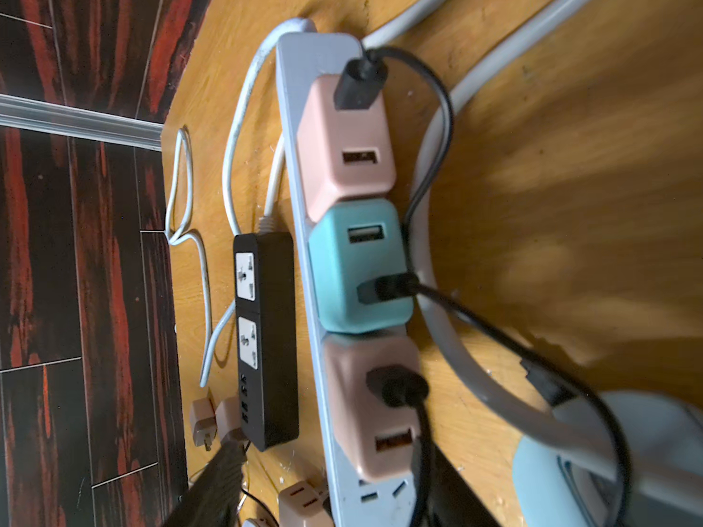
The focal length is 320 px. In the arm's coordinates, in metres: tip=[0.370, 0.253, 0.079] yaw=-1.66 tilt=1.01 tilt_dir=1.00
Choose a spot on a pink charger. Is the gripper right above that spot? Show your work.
Pink charger: at (370, 426)
Spot straight below the gripper: (351, 451)
Gap right in the picture ≈ 0.005 m
Gap up in the picture ≈ 0.009 m
Picture right, in the arm's axes = (cos(yaw), sin(yaw)) = (cos(-1.66), sin(-1.66)) = (-0.089, -0.996)
Picture up, in the arm's axes = (-sin(yaw), cos(yaw)) = (0.996, -0.089)
Move = gap right × picture right + gap up × picture up = 0.005 × (-0.089, -0.996) + 0.009 × (0.996, -0.089) = (0.009, -0.006) m
New position = tip + move = (0.370, 0.253) + (0.009, -0.006) = (0.379, 0.247) m
Distance to move = √(0.009² + (-0.006)²) = 0.011 m
Lined up (within 0.02 m)? 0.011 < 0.02, so yes
